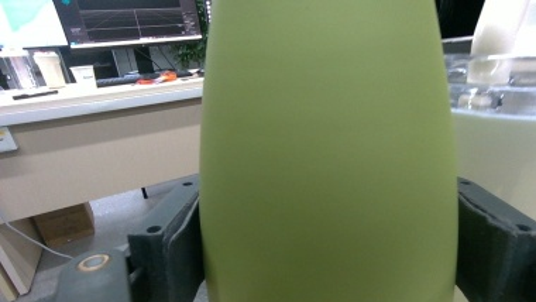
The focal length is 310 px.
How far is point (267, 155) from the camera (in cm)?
6.0
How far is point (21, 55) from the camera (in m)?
1.19
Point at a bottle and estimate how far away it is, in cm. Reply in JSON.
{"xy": [329, 177], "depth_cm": 5.9}
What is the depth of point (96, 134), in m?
1.17
